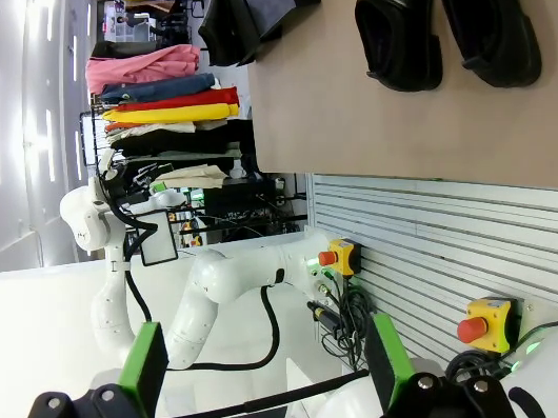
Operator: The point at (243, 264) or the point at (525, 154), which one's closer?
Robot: the point at (525, 154)
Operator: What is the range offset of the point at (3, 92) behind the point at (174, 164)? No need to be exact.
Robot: approximately 96cm
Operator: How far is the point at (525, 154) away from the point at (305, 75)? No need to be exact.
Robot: approximately 57cm
